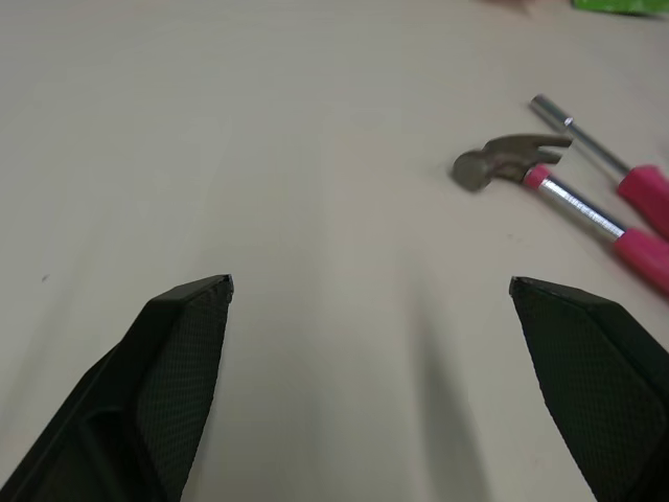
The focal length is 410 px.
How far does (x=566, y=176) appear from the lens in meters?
0.216

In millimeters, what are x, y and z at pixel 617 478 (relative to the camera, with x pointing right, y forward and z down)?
(44, 64, 36)

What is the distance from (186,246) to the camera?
14.6 centimetres

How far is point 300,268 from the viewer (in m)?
0.147

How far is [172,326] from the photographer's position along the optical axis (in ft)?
0.226

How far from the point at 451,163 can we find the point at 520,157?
0.117 feet

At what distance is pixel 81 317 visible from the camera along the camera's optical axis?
0.122 meters

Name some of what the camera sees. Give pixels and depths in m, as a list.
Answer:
- hammer [507,159]: 0.206 m

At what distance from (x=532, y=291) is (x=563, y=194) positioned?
0.127 metres

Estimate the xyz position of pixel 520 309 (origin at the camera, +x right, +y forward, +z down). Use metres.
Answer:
(0.044, 0.099, 0.014)

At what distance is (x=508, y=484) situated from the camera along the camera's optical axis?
0.352 feet

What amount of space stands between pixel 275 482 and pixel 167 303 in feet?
0.175

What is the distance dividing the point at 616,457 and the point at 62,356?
0.131 m

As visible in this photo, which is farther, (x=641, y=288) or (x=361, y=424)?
(x=641, y=288)

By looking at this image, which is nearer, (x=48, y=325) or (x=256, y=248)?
(x=48, y=325)

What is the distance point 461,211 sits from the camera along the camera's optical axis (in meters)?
0.182

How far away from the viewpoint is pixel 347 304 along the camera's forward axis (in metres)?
0.139

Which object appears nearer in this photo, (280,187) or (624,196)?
(280,187)
